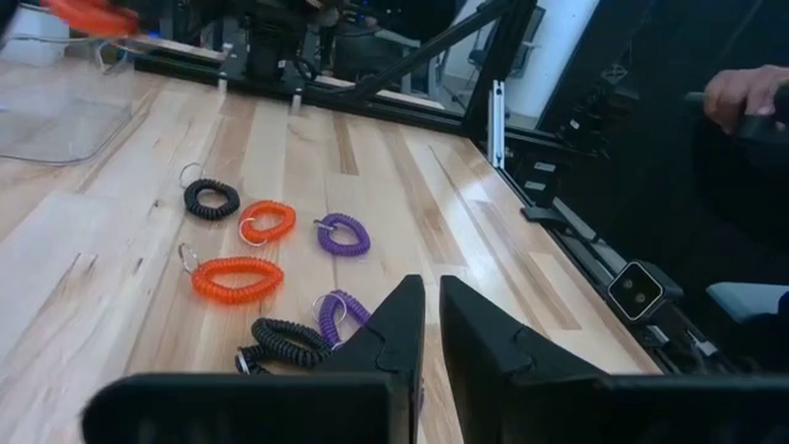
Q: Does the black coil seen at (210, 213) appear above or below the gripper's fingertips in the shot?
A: In the shot, the black coil seen at (210, 213) is above the gripper's fingertips.
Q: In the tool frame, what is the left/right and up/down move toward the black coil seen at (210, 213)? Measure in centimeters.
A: Shift 16.7 cm left and 4.9 cm down.
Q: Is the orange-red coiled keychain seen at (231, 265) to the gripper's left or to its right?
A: That's left.
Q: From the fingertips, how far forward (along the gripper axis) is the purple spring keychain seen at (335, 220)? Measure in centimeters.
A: Around 25.6 cm to go.
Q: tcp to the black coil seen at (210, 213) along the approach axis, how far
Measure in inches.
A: Looks like 8.6 in.
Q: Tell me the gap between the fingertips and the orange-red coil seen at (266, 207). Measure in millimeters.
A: 288 mm.
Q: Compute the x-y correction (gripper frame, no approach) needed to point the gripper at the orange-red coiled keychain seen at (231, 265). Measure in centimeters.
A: Shift 13.2 cm left and 7.1 cm down.
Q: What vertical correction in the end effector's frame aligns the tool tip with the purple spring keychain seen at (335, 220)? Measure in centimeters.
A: It's 6.7 cm down.
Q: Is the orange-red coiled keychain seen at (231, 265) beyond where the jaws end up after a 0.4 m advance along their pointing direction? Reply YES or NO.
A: NO
